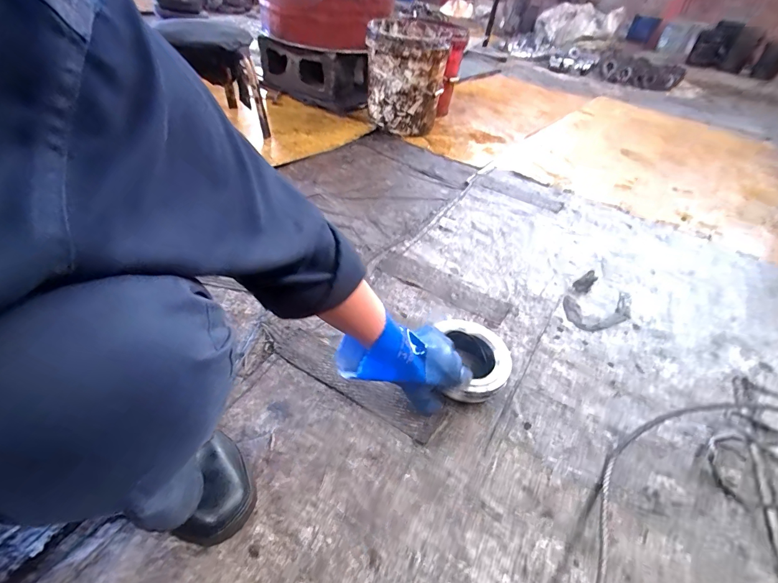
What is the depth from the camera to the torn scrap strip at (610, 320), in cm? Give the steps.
Opposite edges: (573, 282), (628, 319)
True size across the line of sight ≈ 15.0 cm
Size in pixels = sqrt((628 - 573)^2 + (319 - 282)^2) = 66 px
Focal length ≈ 370 px
Distance = focal length * true size / size in pixels = 370 * 15.0 / 66 = 84.1 cm
